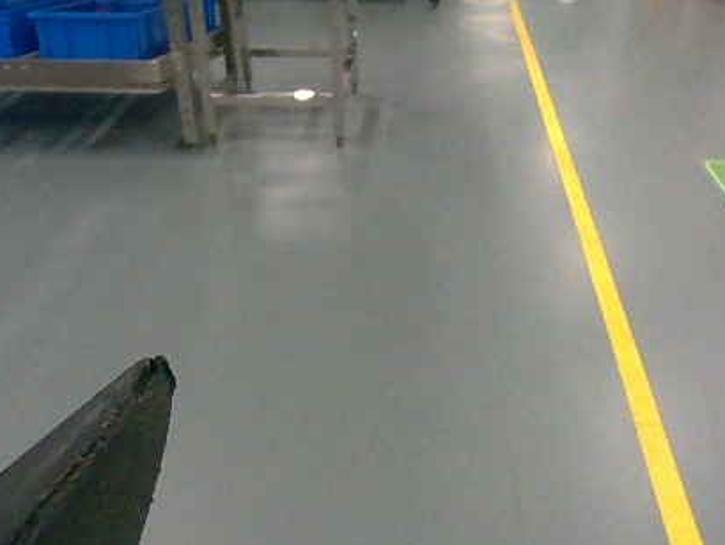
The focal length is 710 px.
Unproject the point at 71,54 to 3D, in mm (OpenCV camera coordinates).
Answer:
(-939, -707, 2294)

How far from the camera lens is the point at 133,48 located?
89.34 inches

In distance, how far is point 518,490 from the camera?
4.334ft

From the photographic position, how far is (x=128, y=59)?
228.7 centimetres

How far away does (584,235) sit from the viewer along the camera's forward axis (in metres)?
2.052

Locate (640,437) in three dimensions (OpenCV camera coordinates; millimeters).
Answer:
(555, 329, 1417)

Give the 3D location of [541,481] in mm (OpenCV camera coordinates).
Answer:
(334, 389, 1338)

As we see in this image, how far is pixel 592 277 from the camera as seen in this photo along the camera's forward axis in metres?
1.877

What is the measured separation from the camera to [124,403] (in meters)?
0.088

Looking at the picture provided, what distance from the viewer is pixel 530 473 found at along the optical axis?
1.355 metres

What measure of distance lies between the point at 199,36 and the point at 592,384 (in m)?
1.723

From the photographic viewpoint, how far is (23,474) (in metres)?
0.077

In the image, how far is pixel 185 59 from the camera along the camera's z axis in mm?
2407
